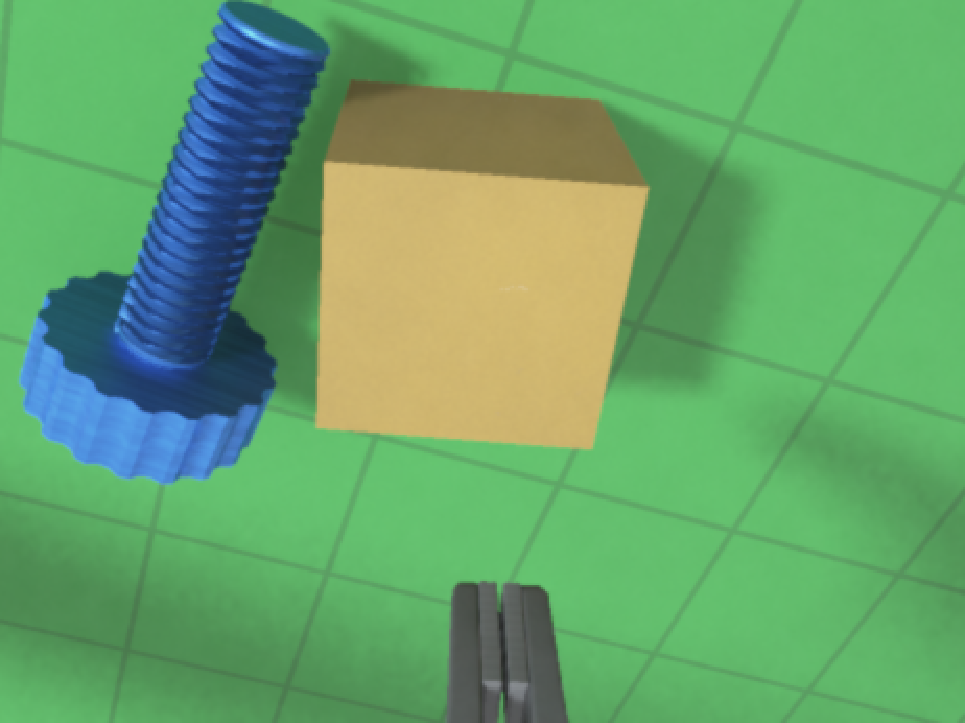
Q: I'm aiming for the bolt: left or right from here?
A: For the bolt, it's left.
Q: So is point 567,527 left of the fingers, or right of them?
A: Right, I think.
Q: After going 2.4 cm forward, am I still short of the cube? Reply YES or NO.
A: YES
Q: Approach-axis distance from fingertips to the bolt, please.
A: Roughly 6.6 cm ahead of the tips.
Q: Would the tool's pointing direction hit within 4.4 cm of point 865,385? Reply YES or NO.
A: NO
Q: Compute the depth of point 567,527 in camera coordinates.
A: 23.7 cm, roughly.
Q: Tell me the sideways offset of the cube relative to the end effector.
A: 0.3 cm to the left, approximately.
